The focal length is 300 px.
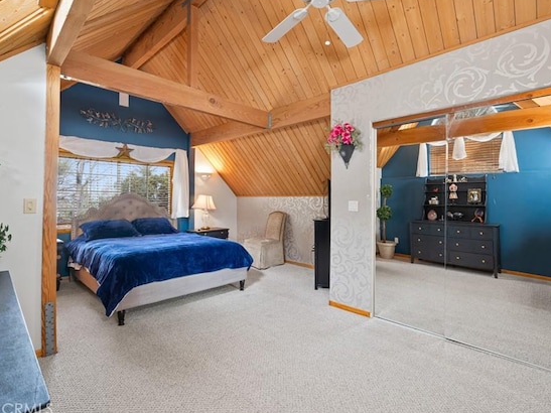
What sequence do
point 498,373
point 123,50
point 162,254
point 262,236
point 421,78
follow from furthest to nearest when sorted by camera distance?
point 262,236, point 123,50, point 162,254, point 421,78, point 498,373

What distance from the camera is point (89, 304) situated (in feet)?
12.0

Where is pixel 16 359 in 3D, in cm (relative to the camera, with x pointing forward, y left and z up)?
(95, 77, -45)

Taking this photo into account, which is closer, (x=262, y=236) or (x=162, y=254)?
(x=162, y=254)

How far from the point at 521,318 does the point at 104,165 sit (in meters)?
6.04

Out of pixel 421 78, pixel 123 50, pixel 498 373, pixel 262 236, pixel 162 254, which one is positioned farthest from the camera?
pixel 262 236

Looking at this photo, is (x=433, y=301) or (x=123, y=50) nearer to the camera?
(x=433, y=301)

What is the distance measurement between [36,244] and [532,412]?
359 cm

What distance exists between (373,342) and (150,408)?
5.84 ft

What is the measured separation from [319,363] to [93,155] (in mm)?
4715

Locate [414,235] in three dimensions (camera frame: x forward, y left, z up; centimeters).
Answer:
(338, -159, -33)

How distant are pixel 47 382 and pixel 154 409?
86 centimetres

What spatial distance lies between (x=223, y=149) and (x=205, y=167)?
2.40 ft

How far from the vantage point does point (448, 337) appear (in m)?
2.69

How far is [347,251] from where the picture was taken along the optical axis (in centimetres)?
342

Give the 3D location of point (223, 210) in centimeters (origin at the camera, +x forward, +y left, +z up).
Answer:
(691, 117, -8)

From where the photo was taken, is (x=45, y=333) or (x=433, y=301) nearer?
(x=45, y=333)

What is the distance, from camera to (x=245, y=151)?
5.66m

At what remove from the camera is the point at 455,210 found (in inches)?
119

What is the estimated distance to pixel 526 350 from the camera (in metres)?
2.39

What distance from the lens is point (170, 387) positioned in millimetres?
2072

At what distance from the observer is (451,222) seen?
10.3ft

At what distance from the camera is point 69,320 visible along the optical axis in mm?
3179
